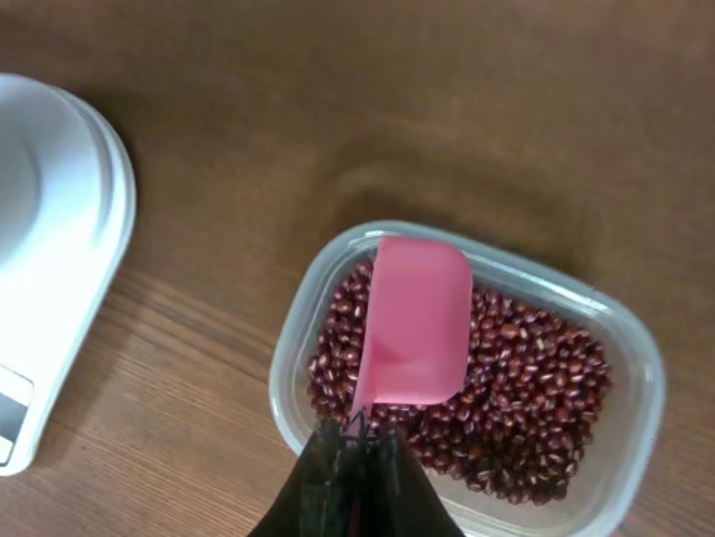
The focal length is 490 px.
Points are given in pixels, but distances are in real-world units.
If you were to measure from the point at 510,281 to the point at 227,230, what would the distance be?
0.578 feet

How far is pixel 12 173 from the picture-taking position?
0.25 metres

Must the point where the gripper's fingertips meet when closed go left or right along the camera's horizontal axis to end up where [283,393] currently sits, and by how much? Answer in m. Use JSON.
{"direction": "left", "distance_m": 0.034}

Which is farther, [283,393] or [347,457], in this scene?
[283,393]

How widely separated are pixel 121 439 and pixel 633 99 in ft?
1.22

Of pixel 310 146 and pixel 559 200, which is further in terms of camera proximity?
pixel 310 146

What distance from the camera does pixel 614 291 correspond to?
0.888 feet

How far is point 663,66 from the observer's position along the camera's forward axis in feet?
0.93

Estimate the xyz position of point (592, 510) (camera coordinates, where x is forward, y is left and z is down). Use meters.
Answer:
(0.197, -0.097, 0.100)

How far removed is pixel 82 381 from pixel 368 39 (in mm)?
280

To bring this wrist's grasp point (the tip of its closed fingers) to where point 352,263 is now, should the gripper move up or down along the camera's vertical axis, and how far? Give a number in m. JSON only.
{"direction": "up", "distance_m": 0.037}

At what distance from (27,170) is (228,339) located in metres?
0.14

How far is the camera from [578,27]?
0.963 ft

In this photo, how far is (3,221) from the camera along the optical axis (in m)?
0.25

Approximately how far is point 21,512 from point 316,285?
0.811ft

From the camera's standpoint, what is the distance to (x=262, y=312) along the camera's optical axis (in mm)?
293

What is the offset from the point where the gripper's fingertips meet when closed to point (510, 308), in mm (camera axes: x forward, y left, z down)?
(138, -72, -16)

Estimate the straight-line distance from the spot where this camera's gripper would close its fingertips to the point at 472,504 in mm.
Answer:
153

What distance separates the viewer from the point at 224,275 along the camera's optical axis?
299 millimetres

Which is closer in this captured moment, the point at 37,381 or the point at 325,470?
the point at 325,470

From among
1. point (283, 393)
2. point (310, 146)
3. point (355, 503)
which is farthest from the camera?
point (310, 146)

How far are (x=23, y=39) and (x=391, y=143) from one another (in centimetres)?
26.8

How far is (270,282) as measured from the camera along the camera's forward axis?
0.29 m

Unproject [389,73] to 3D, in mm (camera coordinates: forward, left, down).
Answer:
(303, -20, -122)

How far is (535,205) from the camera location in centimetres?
28.2

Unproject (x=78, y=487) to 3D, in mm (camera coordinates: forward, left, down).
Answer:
(294, 169, 132)

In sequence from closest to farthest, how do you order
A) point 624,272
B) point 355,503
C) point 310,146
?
point 355,503, point 624,272, point 310,146
